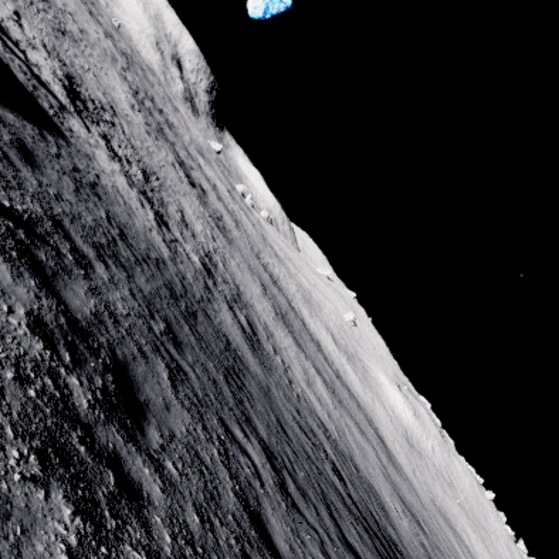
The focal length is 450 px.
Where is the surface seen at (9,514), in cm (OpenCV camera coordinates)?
(-140, 124, 244)

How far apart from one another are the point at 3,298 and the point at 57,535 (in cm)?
224

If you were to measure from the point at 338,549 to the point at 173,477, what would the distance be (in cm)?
589

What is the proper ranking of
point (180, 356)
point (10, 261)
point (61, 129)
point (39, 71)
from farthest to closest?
point (39, 71), point (61, 129), point (180, 356), point (10, 261)

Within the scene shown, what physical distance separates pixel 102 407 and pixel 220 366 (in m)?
7.18

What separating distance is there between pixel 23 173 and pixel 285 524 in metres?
6.84

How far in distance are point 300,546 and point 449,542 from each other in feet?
162

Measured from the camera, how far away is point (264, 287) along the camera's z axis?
43075 millimetres

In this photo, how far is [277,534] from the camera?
609 cm

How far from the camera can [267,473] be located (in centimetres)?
800

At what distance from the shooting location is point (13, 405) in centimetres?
314

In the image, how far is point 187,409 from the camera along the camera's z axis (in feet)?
21.4

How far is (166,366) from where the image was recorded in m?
7.08

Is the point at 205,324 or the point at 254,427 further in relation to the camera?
the point at 205,324

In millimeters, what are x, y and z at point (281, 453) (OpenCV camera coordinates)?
(76, 4121, 10524)

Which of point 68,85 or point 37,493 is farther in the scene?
point 68,85

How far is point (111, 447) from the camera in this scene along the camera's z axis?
3862 mm

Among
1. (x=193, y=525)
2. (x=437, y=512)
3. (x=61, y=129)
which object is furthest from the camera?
(x=437, y=512)

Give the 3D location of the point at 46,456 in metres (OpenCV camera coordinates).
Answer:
(-1.51, 1.16, 3.05)

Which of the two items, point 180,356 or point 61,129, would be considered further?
point 61,129

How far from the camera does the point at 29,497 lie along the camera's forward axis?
8.70 ft

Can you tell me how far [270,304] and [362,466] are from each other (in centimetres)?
1571

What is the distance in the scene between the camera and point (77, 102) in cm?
2196
